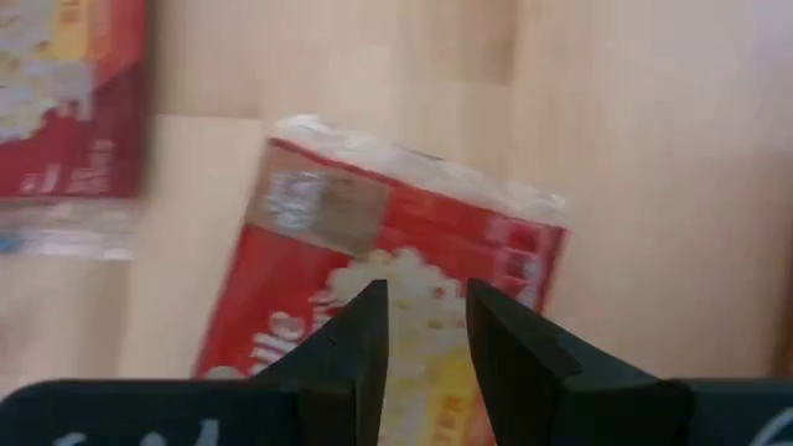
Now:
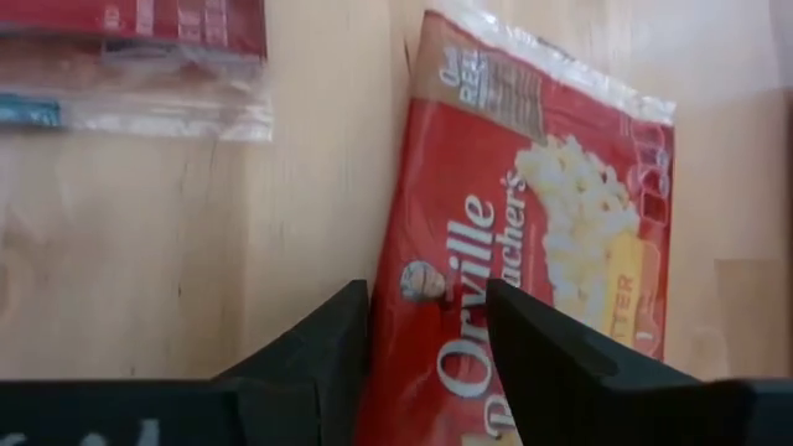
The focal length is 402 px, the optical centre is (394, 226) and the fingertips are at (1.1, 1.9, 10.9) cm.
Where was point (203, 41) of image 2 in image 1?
[86, 191]
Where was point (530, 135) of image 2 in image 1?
[351, 253]
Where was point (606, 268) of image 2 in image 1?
[429, 386]
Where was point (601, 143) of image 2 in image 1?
[453, 251]
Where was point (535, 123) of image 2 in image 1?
[361, 240]
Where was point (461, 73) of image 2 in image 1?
[286, 198]
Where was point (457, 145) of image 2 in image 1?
[270, 267]
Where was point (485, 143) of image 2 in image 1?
[298, 263]
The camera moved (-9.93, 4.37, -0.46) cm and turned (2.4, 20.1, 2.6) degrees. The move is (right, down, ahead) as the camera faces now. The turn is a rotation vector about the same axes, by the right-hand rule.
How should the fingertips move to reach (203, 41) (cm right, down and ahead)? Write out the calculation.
Match in image 1: (86, 191)
Lens distortion: small
Without the rotation = (86, 191) rotated by (-2.4, -20.1, -2.6) degrees = (-239, 220)
Disparity in x = -239 − 203 = -442 px
Pixels from centre = -239 − 394 = -633 px
Depth = (focal length × move right − pixels from centre × move ahead) / disparity = (402 × (-9.93) − (-633) × (-0.46)) / (-442) = (-3991.86 − 291.18) / (-442) = -4283.04 / (-442) = 9.7 cm
Right of the camera = (x − centre x) × depth / focal length = (203 − 394) × 9.7 / 402 = -4.6 cm
Down from the camera = (y − centre y) × depth / focal length = (41 − 226) × 9.7 / 402 = -4.5 cm
From the fingertips = (right, down, depth) − fingertips = (-4.6, -4.5, 9.7) − (1.1, 1.9, 10.9) = (-5.7, -6.4, -1.2) cm
Would closing now pinch that exact spot? no
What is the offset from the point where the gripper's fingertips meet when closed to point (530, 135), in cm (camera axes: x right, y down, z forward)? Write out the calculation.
Match in image 1: (351, 253)
Lens distortion: small
Without the rotation = (351, 253) rotated by (-2.4, -20.1, -2.6) degrees = (198, 280)
Disparity in x = 198 − 530 = -332 px
Pixels from centre = 198 − 394 = -196 px
Depth = (focal length × move right − pixels from centre × move ahead) / disparity = (402 × (-9.93) − (-196) × (-0.46)) / (-332) = (-3991.86 − 90.16) / (-332) = -4082.02 / (-332) = 12.3 cm
Right of the camera = (x − centre x) × depth / focal length = (530 − 394) × 12.3 / 402 = 4.2 cm
Down from the camera = (y − centre y) × depth / focal length = (135 − 226) × 12.3 / 402 = -2.8 cm
From the fingertips = (right, down, depth) − fingertips = (4.2, -2.8, 12.3) − (1.1, 1.9, 10.9) = (3.1, -4.7, 1.4) cm
Would closing now pinch that exact spot? no
